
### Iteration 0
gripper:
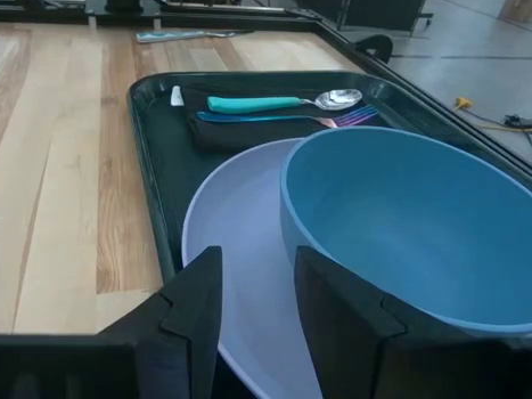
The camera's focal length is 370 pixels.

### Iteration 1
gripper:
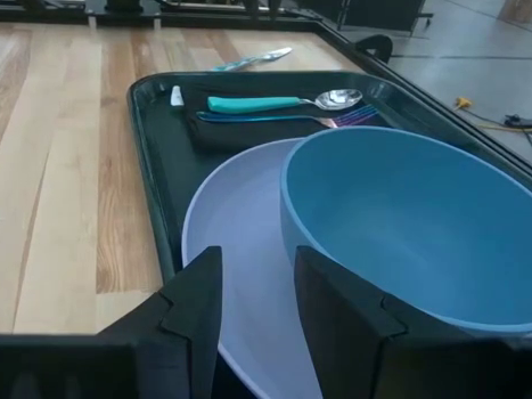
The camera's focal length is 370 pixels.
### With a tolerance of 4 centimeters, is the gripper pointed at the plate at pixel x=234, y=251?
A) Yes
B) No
B

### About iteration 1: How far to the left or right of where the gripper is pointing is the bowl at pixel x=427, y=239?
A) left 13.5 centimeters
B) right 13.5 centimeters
B

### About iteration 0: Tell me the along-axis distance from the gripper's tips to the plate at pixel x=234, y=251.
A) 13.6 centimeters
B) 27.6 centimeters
A

